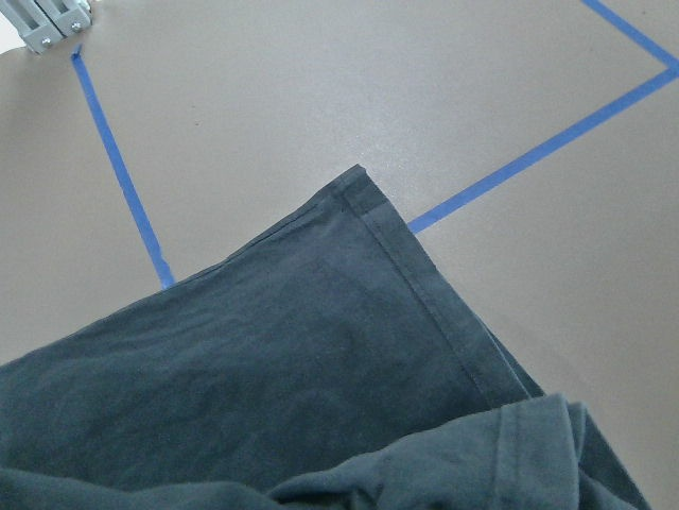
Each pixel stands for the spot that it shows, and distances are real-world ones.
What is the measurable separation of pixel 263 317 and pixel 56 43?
38.2 cm

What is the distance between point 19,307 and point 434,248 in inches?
12.17

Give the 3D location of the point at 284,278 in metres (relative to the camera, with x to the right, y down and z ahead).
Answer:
(-0.038, 0.017, 0.330)

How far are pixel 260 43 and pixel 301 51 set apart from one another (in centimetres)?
4.3

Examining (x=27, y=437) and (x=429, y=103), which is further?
(x=429, y=103)

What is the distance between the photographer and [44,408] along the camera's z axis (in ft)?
1.047

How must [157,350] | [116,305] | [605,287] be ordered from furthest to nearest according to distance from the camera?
[116,305], [157,350], [605,287]

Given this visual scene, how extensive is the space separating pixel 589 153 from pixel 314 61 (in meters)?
0.232

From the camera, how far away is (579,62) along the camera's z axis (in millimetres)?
370

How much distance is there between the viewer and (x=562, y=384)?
278 millimetres

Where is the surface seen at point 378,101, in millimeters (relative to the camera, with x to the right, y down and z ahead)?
(30, -120, 389)

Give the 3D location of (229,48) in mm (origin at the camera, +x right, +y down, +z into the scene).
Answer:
(-101, -187, 447)

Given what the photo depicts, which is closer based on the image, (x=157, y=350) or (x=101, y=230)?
(x=157, y=350)

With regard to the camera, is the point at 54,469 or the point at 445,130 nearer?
the point at 54,469

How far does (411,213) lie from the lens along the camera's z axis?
1.123 ft

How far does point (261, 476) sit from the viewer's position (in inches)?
10.73

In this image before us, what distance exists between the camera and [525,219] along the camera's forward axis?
0.324 metres

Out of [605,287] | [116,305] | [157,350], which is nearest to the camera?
[605,287]

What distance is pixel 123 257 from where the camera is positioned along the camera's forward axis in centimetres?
36.9

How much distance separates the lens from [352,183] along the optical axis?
1.152 ft

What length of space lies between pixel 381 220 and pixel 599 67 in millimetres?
203

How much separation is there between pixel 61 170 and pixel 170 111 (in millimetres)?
106

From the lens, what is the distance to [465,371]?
0.282m
